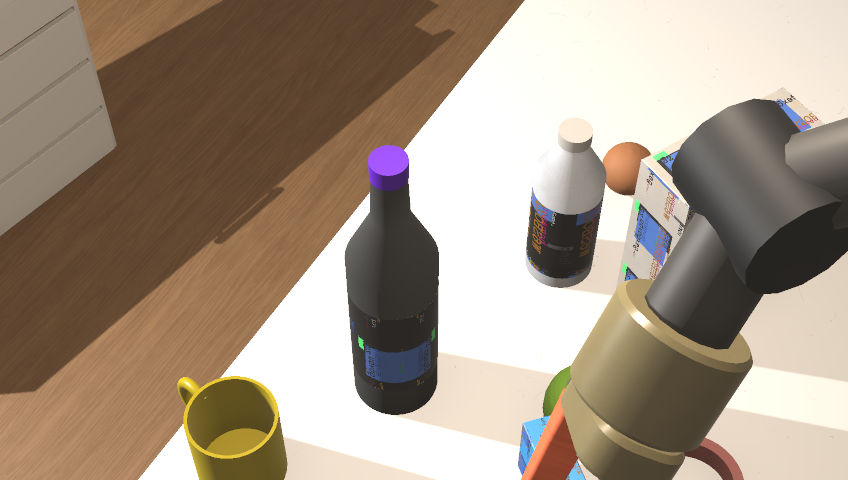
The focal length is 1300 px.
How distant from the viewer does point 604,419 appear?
606 millimetres

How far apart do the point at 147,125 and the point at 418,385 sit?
1573 mm

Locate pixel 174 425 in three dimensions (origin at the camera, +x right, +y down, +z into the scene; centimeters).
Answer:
(-41.4, 30.8, 215.0)

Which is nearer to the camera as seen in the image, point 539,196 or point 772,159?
point 772,159

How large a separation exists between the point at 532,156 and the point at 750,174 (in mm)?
794

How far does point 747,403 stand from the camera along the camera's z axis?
3.844 feet

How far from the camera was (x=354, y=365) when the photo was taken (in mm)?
1147

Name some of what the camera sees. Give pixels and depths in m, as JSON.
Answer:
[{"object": "mug", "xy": [233, 429], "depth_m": 1.150}]

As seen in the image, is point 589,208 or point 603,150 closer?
point 589,208

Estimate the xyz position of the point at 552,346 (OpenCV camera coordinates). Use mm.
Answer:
(120, 99, 1210)

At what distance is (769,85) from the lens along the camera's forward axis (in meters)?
1.420

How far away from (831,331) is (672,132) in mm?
281

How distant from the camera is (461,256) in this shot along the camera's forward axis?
4.184 feet

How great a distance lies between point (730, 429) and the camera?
1.155m

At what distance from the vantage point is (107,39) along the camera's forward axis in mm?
2722

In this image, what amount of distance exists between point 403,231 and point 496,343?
254 mm

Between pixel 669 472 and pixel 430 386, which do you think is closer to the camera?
pixel 669 472

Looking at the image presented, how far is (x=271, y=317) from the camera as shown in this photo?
1.231 metres
